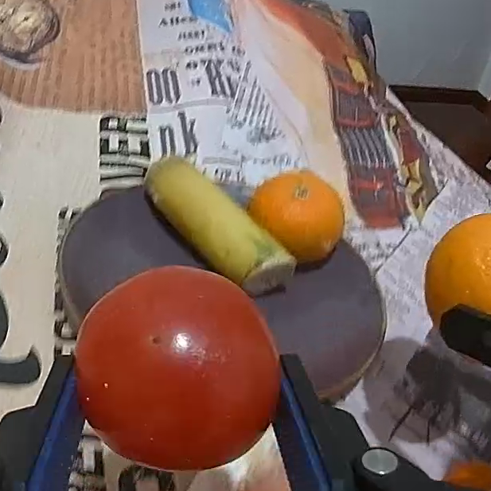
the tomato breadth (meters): 0.045
